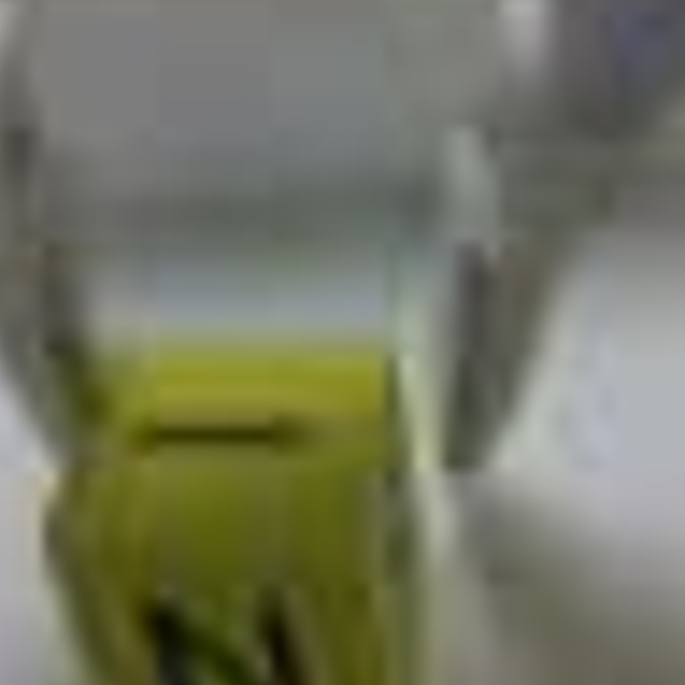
<question>Is a yellow block visible? (yes/no)</question>
<answer>Yes</answer>
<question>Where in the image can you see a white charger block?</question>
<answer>This photo doesn't show any white charger block.</answer>
<question>I'd like the distance from the camera to the surface at column 92, row 164. (Unit: mm)</question>
<answer>Close to 248 mm.</answer>
